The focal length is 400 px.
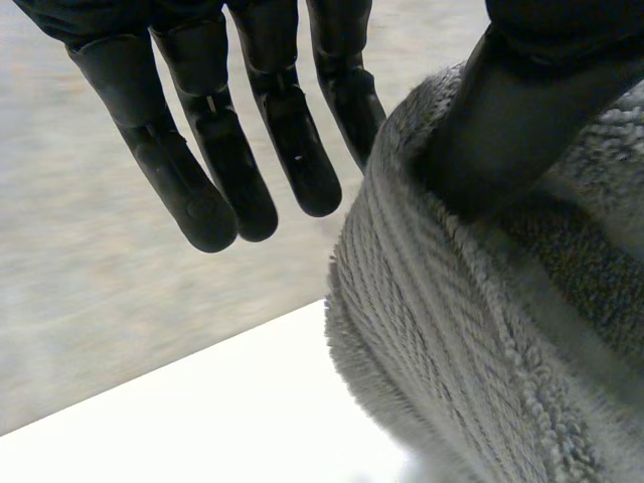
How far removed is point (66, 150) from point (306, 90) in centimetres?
34.9

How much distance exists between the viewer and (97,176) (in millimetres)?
535

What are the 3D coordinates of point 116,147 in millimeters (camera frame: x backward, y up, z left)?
(-540, 134, 284)

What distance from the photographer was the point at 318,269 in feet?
2.098

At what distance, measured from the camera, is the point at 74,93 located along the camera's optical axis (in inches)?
20.52

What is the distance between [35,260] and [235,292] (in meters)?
0.268

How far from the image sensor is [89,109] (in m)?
0.527

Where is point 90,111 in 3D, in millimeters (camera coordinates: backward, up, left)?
(-528, 180, 314)

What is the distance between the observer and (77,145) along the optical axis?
526 millimetres

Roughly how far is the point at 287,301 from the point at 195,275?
14.6cm

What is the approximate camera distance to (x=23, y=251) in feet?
1.693

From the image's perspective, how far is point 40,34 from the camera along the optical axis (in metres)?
0.507

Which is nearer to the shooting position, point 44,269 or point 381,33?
point 44,269

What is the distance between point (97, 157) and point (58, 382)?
314mm

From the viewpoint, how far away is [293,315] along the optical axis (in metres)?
0.613

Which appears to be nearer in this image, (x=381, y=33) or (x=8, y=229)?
(x=8, y=229)

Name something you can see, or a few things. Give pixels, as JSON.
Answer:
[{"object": "towel", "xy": [484, 341]}]
